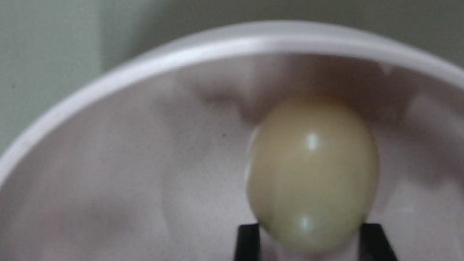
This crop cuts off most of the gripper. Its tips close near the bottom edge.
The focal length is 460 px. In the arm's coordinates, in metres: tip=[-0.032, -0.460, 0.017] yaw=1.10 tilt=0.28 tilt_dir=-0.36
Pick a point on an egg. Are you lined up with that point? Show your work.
Egg: at (313, 169)
Where the gripper would land: (302, 207)
Offset right in the image ≈ 0.001 m
Offset up in the image ≈ 0.041 m
Image right, in the arm's axes = (cos(yaw), sin(yaw)) = (cos(1.10), sin(1.10)) = (0.454, 0.891)
Image up, in the arm's axes = (-sin(yaw), cos(yaw)) = (-0.891, 0.454)
Move = offset right × image right + offset up × image up = 0.001 × (0.454, 0.891) + 0.041 × (-0.891, 0.454) = (-0.036, 0.020) m
Goal = tip + move = (-0.032, -0.460) + (-0.036, 0.020) = (-0.068, -0.440) m
Length of the move = √((-0.036)² + 0.020²) = 0.041 m
Lined up (within 0.02 m)? 0.041 ≥ 0.02, so no
